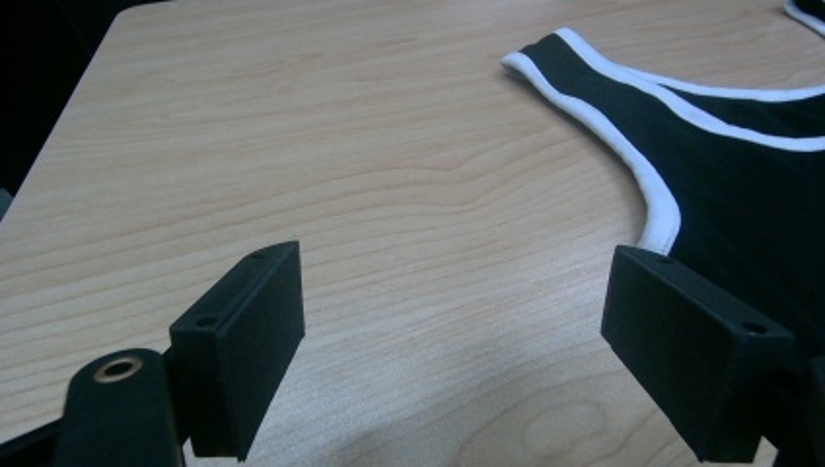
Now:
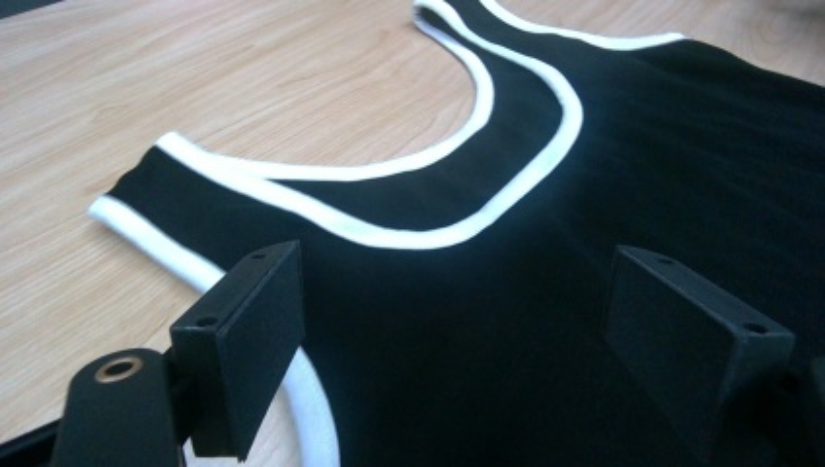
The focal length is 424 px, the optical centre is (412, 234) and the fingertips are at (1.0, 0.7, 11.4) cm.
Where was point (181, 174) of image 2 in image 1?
[569, 54]
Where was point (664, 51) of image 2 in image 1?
out of view
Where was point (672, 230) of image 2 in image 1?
out of view
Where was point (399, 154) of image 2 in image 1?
[748, 89]
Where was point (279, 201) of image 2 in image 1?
[638, 86]
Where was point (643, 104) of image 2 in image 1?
out of view
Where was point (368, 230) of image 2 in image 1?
[712, 121]
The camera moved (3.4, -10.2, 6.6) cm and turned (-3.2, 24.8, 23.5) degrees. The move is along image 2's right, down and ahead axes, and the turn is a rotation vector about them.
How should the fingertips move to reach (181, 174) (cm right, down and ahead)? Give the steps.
In image 1: (569, 54)
Lens distortion: small
Without the rotation = (569, 54) rotated by (3.2, -24.8, -23.5) degrees = (297, 20)
Disparity in y = 20 - 174 = -154 px
Pixels from centre = 20 - 234 = -214 px
Depth = (focal length × move down - pixels from centre × move ahead) / disparity = (424 × (-10.2) - (-214) × 6.6) / (-154) = (-4324.8 - (-1412.4)) / (-154) = -2912.4 / (-154) = 18.9 cm
Right of the camera = (x - centre x) × depth / focal length = (181 - 412) × 18.9 / 424 = -10.3 cm
Down from the camera = (y - centre y) × depth / focal length = (174 - 234) × 18.9 / 424 = -2.7 cm
Offset = (right, down, depth) - fingertips = (-10.3, -2.7, 18.9) - (1.0, 0.7, 11.4) = (-11.3, -3.4, 7.5) cm
Between the fingers? no
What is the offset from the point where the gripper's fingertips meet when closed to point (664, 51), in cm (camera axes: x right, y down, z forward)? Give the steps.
In image 1: out of view, so can't triangulate
Depth by eye ≈ 26.1 cm
Right of the camera ≈ 15.7 cm
Down from the camera ≈ -11.4 cm
Offset = (right, down, depth) - fingertips = (15.7, -11.4, 26.1) - (1.0, 0.7, 11.4) = (14.7, -12.1, 14.7) cm
Between the fingers? no
